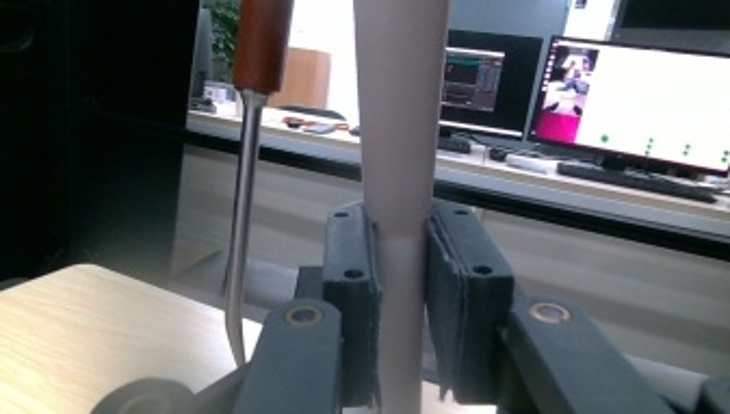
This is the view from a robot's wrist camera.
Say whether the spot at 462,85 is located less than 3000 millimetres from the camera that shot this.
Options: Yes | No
Yes

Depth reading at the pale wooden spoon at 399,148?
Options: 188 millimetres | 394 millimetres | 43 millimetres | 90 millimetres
90 millimetres

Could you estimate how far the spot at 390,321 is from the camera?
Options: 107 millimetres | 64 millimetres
107 millimetres

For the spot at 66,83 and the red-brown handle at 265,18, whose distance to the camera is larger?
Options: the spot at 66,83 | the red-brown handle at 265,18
the spot at 66,83

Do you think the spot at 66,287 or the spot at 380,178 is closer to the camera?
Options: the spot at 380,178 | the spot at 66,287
the spot at 380,178

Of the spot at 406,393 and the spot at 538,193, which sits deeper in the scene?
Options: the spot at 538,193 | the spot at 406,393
the spot at 538,193

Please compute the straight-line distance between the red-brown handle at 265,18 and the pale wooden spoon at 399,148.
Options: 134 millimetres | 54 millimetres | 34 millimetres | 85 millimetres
85 millimetres

